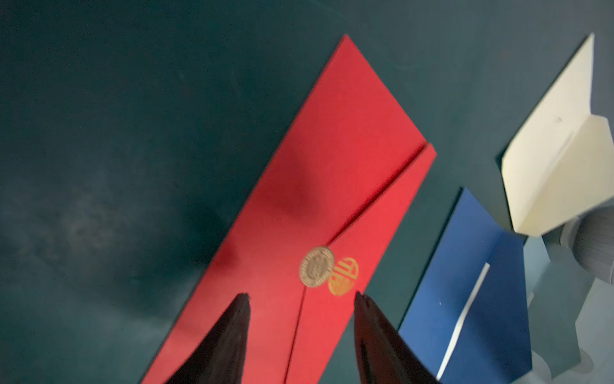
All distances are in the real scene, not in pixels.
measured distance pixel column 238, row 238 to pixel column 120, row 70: 8 centimetres.
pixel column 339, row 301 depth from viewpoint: 15 centimetres.
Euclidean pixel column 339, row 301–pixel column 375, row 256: 4 centimetres.
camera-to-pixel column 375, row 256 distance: 16 centimetres.
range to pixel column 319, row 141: 12 centimetres.
